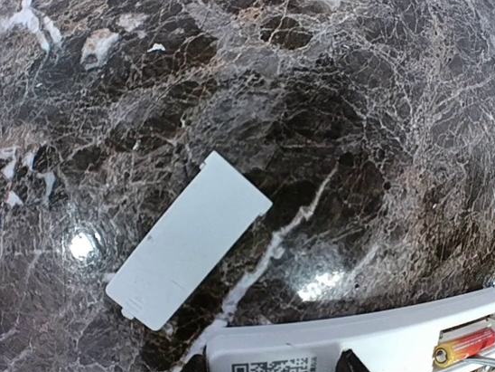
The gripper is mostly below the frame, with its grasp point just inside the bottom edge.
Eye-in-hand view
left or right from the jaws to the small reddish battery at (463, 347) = right
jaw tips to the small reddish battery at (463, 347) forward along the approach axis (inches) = 0.4
